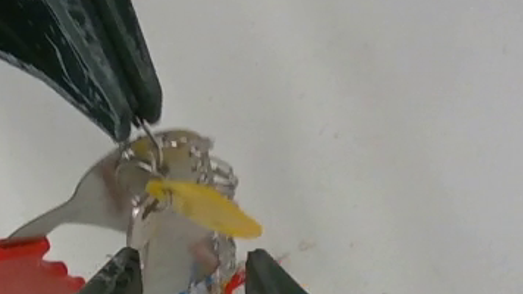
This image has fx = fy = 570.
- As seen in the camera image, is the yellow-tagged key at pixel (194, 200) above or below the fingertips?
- The yellow-tagged key at pixel (194, 200) appears above the fingertips in the camera image.
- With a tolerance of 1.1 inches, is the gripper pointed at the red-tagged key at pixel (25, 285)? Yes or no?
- no
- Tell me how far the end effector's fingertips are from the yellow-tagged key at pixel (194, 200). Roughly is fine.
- The fingertips are 1 inch from the yellow-tagged key at pixel (194, 200).
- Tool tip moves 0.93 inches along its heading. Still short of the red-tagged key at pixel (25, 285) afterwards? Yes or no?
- no
